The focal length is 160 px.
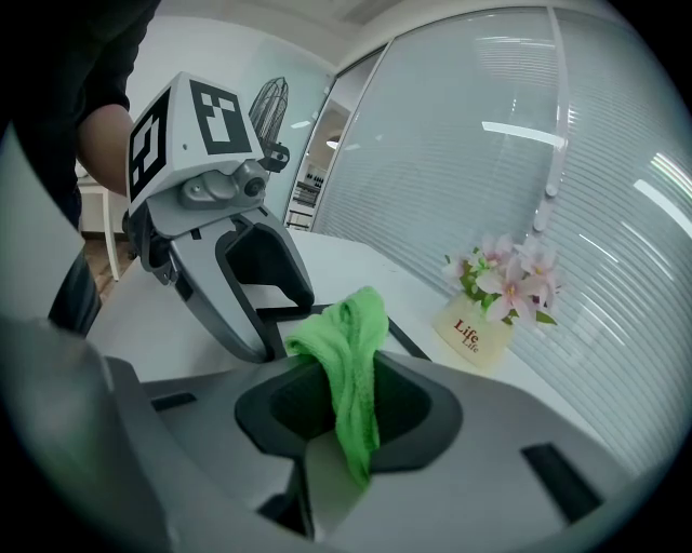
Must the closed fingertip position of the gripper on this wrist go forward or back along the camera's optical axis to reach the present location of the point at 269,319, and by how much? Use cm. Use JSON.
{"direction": "forward", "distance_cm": 2.8}

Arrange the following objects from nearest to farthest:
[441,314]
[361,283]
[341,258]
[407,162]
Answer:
[441,314] < [361,283] < [341,258] < [407,162]

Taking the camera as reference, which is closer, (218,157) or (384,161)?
(218,157)

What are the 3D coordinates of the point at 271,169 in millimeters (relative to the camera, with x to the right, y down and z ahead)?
(-431, -548, 716)

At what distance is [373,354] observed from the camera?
97mm

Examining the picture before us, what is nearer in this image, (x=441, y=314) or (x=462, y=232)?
(x=441, y=314)

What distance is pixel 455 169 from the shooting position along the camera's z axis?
41.8 centimetres

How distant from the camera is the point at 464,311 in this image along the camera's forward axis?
0.208 metres

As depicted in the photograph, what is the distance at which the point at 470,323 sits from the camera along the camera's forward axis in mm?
197

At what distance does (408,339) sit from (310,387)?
13.8 centimetres

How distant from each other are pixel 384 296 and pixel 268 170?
87.4cm

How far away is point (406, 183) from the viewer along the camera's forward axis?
56.8 centimetres

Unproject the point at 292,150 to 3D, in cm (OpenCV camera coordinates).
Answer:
(-63.8, -127.1, 139.2)

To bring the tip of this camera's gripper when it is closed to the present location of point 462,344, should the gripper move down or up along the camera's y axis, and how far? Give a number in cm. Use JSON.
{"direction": "down", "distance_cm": 5.1}

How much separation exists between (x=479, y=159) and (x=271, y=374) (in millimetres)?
638

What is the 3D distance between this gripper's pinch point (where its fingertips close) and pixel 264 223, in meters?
0.128

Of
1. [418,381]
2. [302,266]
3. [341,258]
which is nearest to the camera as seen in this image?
[418,381]

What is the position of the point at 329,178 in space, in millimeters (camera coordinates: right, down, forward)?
(-165, -629, 987)

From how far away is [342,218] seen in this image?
86.9cm

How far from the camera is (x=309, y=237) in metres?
0.442

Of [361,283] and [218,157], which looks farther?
[361,283]

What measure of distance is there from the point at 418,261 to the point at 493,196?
30.6cm

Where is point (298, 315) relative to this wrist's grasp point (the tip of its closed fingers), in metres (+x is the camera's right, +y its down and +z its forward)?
(-0.047, -0.011, 0.047)

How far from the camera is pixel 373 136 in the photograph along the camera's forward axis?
2.236 feet

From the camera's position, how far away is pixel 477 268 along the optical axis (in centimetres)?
17.1

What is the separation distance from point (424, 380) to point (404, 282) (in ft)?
1.166

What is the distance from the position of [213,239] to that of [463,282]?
0.285 m
